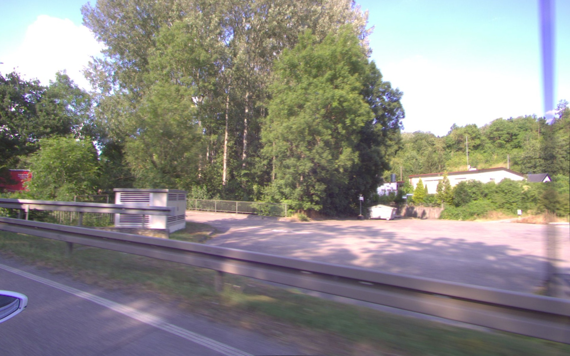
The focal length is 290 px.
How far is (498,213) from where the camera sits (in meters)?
37.0

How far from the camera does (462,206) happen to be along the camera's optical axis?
40.1 meters

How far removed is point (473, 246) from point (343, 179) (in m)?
12.6

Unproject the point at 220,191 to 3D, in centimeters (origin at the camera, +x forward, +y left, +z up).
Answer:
(3155, 699, -80)

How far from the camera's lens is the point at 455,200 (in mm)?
43701

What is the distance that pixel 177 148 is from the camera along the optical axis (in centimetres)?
1555

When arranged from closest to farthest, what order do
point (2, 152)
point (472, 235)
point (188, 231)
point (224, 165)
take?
1. point (188, 231)
2. point (472, 235)
3. point (2, 152)
4. point (224, 165)

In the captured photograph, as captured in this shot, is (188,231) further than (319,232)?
No

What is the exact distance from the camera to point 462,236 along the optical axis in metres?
15.3

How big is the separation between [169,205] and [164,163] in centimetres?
488

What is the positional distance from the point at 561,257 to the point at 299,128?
14798mm

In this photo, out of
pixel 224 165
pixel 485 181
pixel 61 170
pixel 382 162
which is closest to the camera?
pixel 61 170

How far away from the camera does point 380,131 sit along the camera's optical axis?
26.2 m

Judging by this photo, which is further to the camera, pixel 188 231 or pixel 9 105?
pixel 9 105

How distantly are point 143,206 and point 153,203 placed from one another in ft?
5.51

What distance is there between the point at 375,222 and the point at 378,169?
6.75 m

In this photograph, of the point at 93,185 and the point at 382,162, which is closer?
the point at 93,185

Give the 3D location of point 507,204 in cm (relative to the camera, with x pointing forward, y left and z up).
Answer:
(3796, -2889, -265)

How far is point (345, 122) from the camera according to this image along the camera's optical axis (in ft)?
77.0

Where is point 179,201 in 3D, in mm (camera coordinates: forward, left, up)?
(13410, 4890, -819)

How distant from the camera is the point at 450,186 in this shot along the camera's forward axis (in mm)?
42999

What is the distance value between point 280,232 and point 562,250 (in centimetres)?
1186

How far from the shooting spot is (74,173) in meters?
17.0
